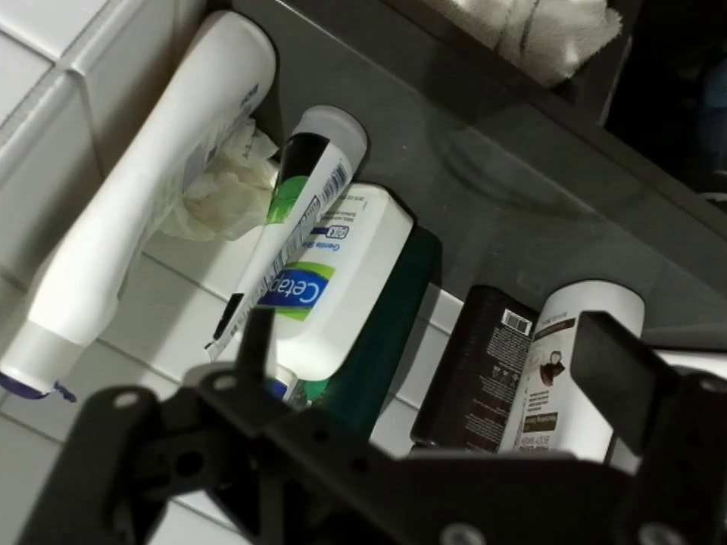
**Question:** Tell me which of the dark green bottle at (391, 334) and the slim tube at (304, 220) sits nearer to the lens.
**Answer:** slim tube

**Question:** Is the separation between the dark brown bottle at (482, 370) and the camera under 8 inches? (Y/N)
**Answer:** N

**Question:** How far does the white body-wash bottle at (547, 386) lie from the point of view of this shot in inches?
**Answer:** 15.0

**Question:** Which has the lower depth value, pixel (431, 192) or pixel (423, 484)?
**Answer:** pixel (423, 484)

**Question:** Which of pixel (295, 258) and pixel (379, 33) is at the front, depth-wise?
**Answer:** pixel (379, 33)

